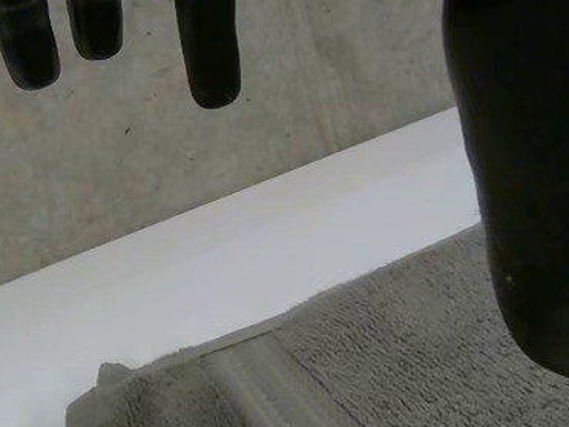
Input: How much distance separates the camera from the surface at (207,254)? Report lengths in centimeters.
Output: 50.4
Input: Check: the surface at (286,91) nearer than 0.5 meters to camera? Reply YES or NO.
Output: NO
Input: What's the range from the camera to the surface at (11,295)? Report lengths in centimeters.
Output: 51.7
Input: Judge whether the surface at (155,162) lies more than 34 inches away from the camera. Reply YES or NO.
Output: NO
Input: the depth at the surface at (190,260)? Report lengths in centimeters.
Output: 49.7
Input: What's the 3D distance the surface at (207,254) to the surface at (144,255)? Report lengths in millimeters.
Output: 70
